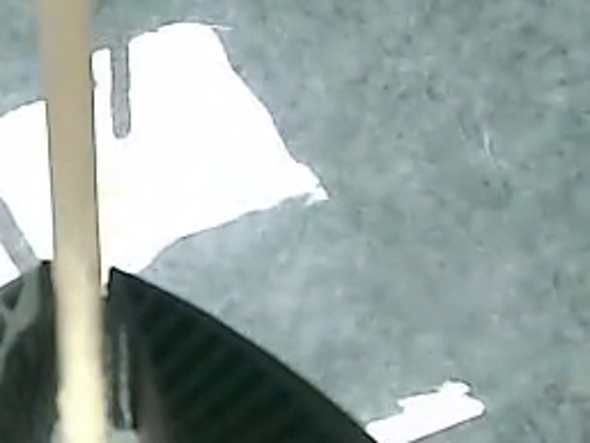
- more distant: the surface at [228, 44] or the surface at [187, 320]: surface at [228, 44]
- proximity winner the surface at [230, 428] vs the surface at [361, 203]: surface at [230, 428]
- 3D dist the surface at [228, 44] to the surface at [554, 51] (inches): 2.1
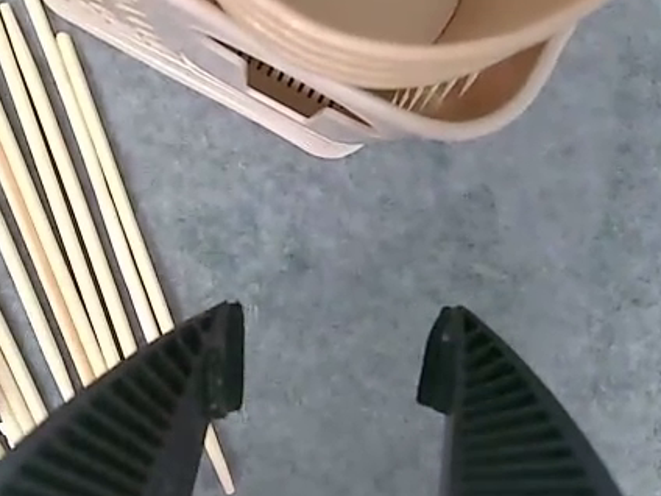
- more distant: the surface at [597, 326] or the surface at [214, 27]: surface at [597, 326]
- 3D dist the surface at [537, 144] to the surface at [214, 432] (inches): 7.0
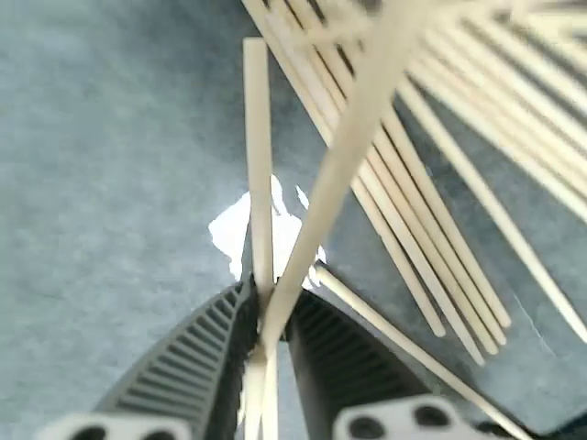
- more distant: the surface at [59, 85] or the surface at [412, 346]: surface at [412, 346]
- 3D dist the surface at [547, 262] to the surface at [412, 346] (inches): 3.0
